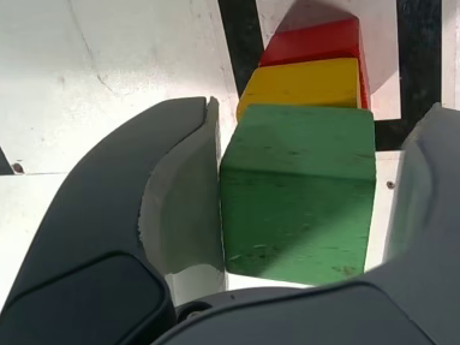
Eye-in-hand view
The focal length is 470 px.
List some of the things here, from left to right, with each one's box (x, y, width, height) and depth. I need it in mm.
- yellow wooden block: [237, 58, 123, 61]; 165 mm
- red wooden block: [259, 17, 111, 92]; 194 mm

